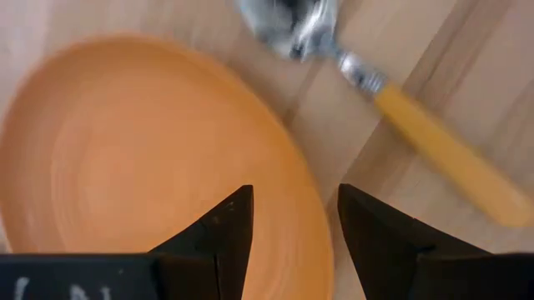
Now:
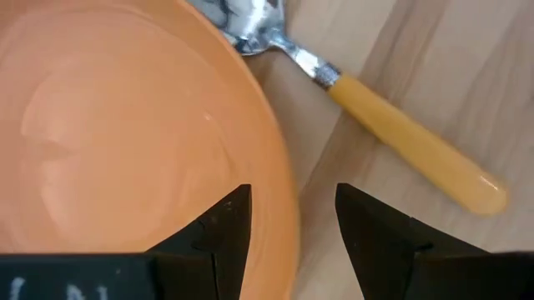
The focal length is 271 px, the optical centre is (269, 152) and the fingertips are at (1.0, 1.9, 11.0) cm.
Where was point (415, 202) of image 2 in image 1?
[442, 212]
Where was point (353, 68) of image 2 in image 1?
[400, 75]
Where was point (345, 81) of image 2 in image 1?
[389, 88]
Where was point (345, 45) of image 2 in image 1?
[395, 51]
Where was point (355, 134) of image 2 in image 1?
[390, 143]
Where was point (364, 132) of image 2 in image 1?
[399, 141]
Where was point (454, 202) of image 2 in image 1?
[480, 213]
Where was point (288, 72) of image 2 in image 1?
[332, 78]
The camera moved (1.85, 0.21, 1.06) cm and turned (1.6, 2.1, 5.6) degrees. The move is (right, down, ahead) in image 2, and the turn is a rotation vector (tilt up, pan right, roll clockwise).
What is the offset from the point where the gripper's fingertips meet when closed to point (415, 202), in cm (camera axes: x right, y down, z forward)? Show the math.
In image 1: (442, 212)
Lens distortion: small, but the point shifts too little to triangulate reliably
Depth ≈ 14.0 cm
Right of the camera = (x − centre x) × depth ÷ focal length = (415 − 269) × 14.0 ÷ 271 = 7.5 cm
Down from the camera = (y − centre y) × depth ÷ focal length = (202 − 152) × 14.0 ÷ 271 = 2.6 cm
Offset = (right, down, depth) − fingertips = (7.5, 2.6, 14.0) − (1.0, 1.9, 11.0) = (6.5, 0.7, 3.0) cm
If I closed now, would that point be between the fingertips? no
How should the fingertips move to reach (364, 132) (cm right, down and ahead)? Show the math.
In image 1: (399, 141)
Lens distortion: small, but the point shifts too little to triangulate reliably
Depth ≈ 13.9 cm
Right of the camera = (x − centre x) × depth ÷ focal length = (364 − 269) × 13.9 ÷ 271 = 4.9 cm
Down from the camera = (y − centre y) × depth ÷ focal length = (132 − 152) × 13.9 ÷ 271 = -1.0 cm
Offset = (right, down, depth) − fingertips = (4.9, -1.0, 13.9) − (1.0, 1.9, 11.0) = (3.9, -2.9, 2.9) cm
If I closed now, would that point be between the fingertips? no
